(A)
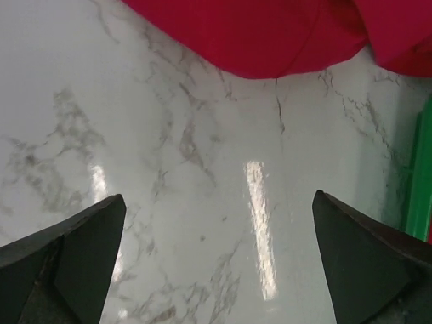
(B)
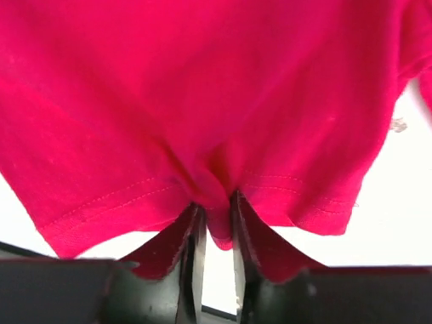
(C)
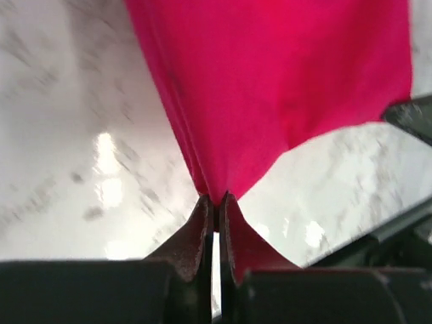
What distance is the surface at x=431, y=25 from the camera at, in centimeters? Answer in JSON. {"result_cm": 33.7}
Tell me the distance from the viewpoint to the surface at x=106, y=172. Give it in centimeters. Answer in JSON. {"result_cm": 18.7}
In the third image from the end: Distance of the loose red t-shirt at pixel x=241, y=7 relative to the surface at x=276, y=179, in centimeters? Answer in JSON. {"result_cm": 12.6}
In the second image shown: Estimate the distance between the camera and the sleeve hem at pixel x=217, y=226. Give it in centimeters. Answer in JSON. {"result_cm": 14.4}
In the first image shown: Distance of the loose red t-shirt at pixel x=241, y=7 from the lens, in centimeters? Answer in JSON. {"result_cm": 21.0}
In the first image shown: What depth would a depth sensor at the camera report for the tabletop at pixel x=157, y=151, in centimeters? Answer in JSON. {"result_cm": 24.6}
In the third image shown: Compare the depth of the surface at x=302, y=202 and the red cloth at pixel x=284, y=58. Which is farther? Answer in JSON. {"result": "surface at x=302, y=202"}
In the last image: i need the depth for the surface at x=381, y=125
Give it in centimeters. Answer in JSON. {"result_cm": 35.0}
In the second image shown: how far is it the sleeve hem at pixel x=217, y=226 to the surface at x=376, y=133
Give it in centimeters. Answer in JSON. {"result_cm": 7.4}
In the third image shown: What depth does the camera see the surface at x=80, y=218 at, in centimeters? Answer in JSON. {"result_cm": 18.8}
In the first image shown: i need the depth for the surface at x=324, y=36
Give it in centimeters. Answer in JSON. {"result_cm": 21.9}
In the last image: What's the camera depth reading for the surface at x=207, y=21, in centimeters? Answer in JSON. {"result_cm": 17.5}
